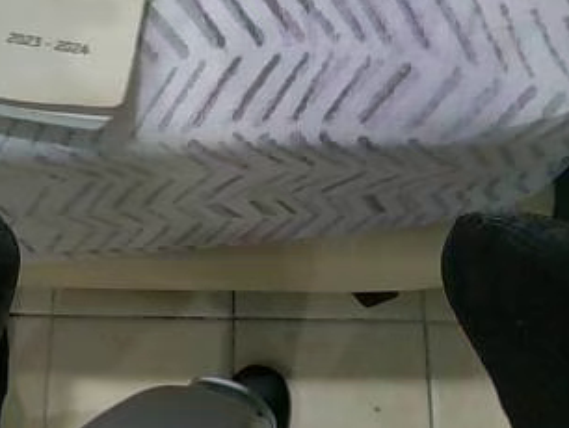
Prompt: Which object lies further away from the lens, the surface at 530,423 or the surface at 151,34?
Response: I'd go with the surface at 151,34.

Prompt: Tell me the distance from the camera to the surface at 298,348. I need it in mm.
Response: Its depth is about 752 mm.

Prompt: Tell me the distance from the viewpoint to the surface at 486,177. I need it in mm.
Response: The depth is 398 mm.

